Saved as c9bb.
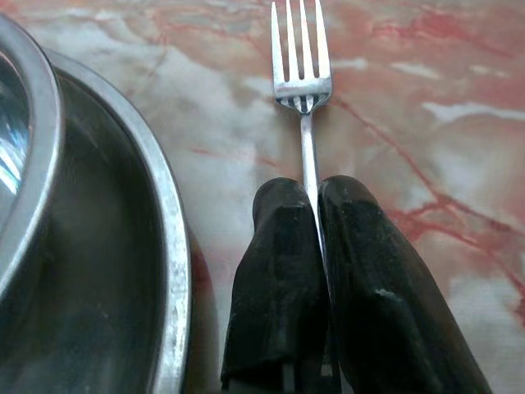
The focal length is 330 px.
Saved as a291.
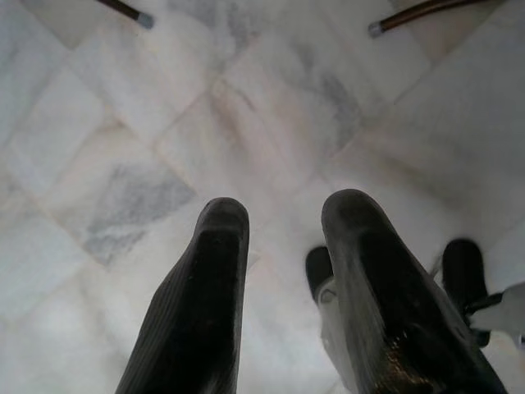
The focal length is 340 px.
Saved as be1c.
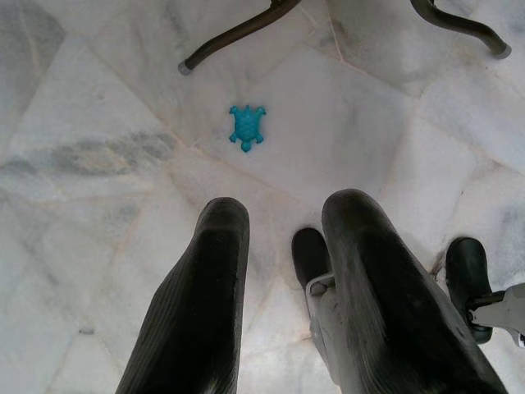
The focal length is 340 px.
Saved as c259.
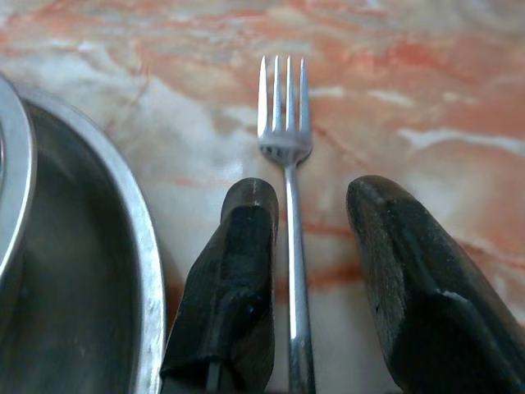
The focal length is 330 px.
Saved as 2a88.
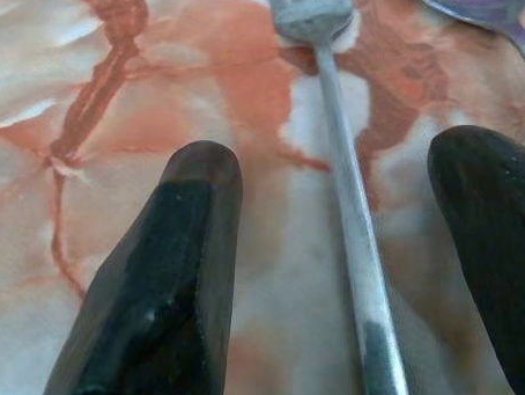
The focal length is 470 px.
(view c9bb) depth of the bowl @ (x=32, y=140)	0.07 m
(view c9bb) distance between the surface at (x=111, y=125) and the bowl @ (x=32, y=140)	0.04 m
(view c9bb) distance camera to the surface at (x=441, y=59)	0.17 m
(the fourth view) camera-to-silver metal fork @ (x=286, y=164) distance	0.13 m
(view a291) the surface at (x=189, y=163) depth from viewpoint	0.68 m
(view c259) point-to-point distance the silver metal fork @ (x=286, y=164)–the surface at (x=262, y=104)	0.04 m
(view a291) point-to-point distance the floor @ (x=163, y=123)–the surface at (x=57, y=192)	0.27 m
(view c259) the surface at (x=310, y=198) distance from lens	0.12 m
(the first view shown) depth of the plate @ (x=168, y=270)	0.07 m
